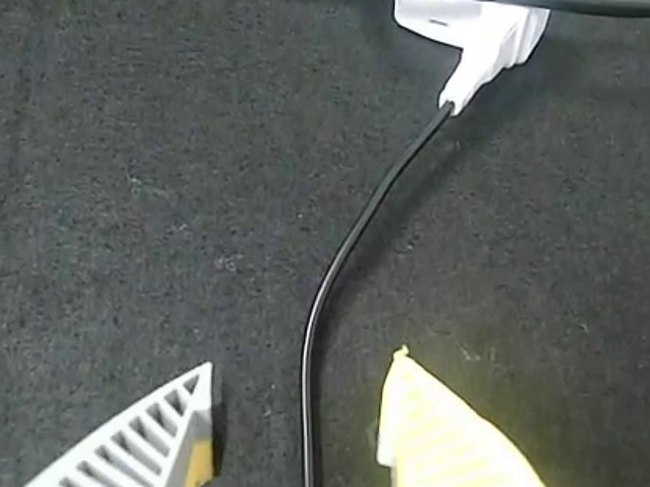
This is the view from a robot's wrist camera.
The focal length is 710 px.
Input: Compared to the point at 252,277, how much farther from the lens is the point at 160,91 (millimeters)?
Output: 39
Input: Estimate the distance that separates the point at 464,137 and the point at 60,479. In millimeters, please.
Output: 173
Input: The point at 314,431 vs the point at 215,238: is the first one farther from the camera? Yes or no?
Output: No
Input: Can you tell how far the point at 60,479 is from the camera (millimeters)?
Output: 92
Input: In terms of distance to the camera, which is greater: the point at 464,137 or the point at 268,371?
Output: point at 464,137
